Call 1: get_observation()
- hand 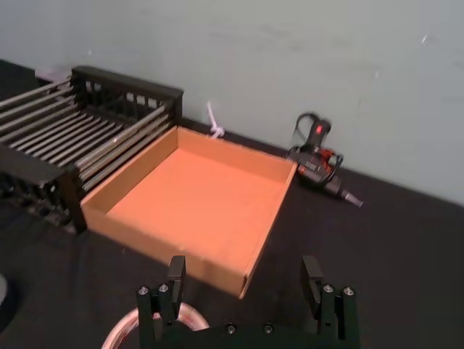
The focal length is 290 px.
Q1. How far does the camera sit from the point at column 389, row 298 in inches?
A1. 11.6

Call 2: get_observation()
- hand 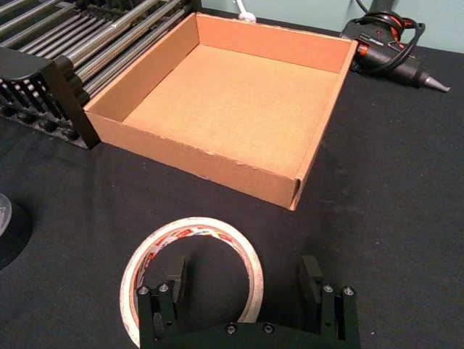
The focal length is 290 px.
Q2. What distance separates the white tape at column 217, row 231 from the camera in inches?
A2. 8.3

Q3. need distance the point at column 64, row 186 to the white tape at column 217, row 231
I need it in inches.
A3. 5.7

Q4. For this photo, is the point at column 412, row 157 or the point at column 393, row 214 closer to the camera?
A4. point at column 393, row 214

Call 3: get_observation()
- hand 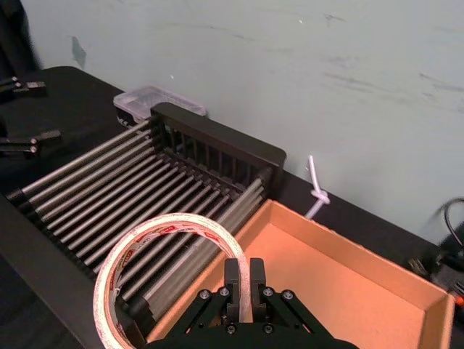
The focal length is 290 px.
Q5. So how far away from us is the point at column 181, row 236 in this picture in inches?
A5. 13.4

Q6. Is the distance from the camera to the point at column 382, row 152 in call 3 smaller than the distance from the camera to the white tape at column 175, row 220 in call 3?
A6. no

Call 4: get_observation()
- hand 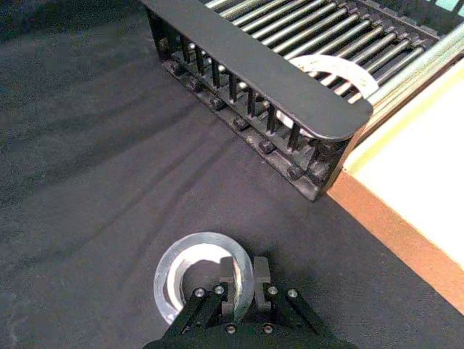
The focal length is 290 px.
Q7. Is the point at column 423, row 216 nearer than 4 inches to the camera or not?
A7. no

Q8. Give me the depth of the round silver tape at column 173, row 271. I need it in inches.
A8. 7.2

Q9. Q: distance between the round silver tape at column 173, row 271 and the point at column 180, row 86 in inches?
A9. 7.2

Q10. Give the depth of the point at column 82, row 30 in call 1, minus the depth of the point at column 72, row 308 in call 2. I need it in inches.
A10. 15.1

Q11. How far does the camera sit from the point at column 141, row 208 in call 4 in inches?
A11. 8.5

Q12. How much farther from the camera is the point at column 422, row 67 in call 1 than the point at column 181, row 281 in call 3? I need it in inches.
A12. 4.3

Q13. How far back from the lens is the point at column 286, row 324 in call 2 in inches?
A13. 6.9

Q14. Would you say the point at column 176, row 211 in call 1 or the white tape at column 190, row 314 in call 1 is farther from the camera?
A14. point at column 176, row 211 in call 1

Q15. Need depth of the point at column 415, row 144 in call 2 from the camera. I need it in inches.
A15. 10.1

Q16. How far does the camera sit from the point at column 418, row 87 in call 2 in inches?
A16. 11.9

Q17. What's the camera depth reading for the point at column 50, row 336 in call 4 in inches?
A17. 6.9

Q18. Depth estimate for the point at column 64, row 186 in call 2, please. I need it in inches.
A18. 9.8

